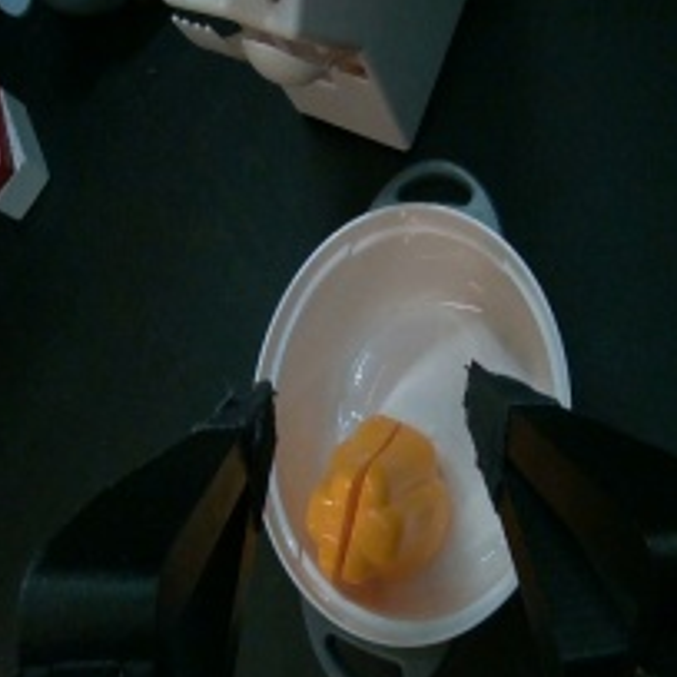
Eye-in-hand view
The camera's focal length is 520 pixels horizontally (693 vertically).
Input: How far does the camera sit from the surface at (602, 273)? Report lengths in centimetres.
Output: 21.6 cm, roughly.
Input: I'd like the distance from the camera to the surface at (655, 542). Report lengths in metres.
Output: I'd say 0.071 m.
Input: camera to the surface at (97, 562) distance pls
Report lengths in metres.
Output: I'd say 0.074 m.
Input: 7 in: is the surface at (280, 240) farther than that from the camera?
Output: yes
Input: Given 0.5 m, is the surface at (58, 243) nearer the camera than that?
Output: yes
